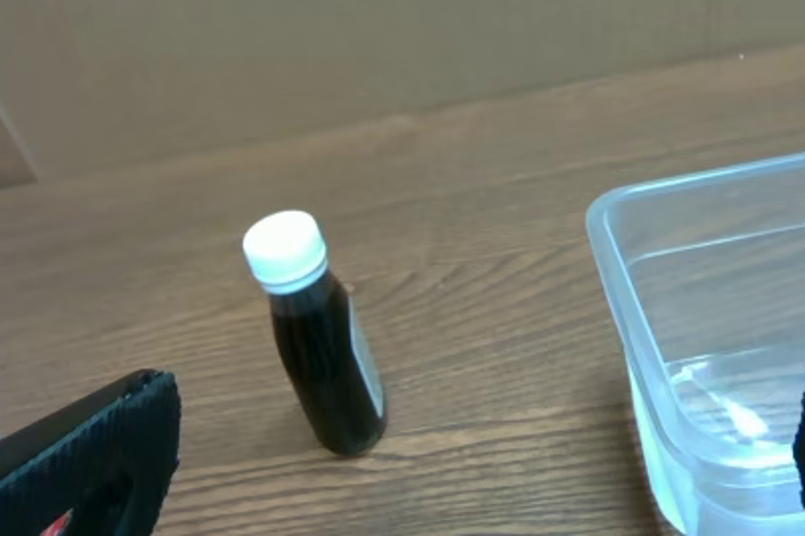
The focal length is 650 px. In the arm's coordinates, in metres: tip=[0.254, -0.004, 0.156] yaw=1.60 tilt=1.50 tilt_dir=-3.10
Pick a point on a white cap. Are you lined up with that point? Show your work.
White cap: at (285, 250)
Spot straight below the gripper: below the picture
Gap right in the picture ≈ -0.089 m
Gap up in the picture ≈ 0.137 m
Picture right, in the arm's axes = (cos(yaw), sin(yaw)) = (cos(1.60), sin(1.60)) = (-0.029, 1.000)
Picture up, in the arm's axes = (-sin(yaw), cos(yaw)) = (-1.000, -0.029)
Move = gap right × picture right + gap up × picture up = -0.089 × (-0.029, 1.000) + 0.137 × (-1.000, -0.029) = (-0.134, -0.093) m
New position = tip + move = (0.254, -0.004) + (-0.134, -0.093) = (0.120, -0.097) m
Distance to move = √((-0.134)² + (-0.093)²) = 0.163 m
Lined up (within 0.02 m)? 0.163 ≥ 0.02, so no
